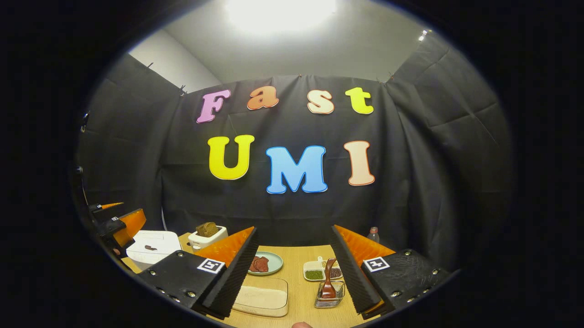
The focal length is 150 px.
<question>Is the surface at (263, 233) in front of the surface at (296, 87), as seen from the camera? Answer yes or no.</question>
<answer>yes</answer>
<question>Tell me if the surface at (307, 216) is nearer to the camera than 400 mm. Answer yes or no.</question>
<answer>no</answer>
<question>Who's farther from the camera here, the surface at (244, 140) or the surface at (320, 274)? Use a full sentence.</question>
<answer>Between the surface at (244, 140) and the surface at (320, 274), the one lying at greater depth is the surface at (244, 140).</answer>
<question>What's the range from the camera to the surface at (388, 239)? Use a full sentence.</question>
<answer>The picture puts the surface at (388, 239) at a depth of 656 mm.</answer>
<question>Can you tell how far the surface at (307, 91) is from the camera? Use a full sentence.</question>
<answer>Measured from the camera, the surface at (307, 91) is 945 mm away.</answer>
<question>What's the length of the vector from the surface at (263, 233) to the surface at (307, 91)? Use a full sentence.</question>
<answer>In the real scene, the surface at (263, 233) and the surface at (307, 91) are separated by 1133 mm, point to point.</answer>
